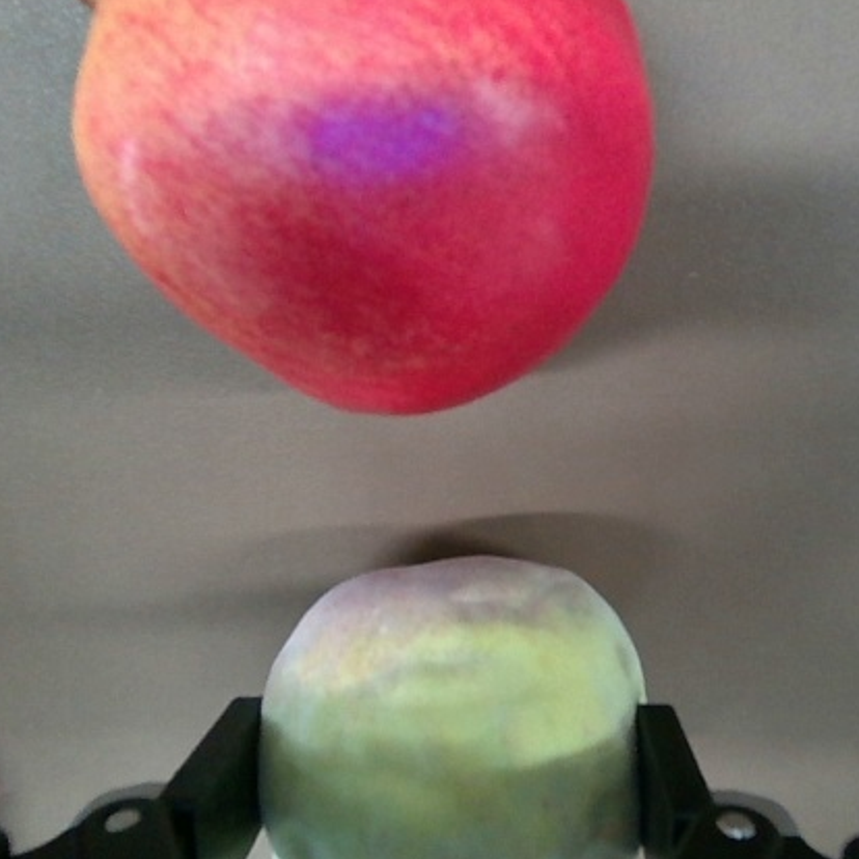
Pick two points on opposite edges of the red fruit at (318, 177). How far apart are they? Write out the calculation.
Real size ≈ 6.9 cm
Edge pixels: (84, 177), (648, 177)
Size in pixels = 648 − 84 = 564 px
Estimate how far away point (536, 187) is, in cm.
8.9
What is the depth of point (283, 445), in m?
0.172
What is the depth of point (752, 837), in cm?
10.7
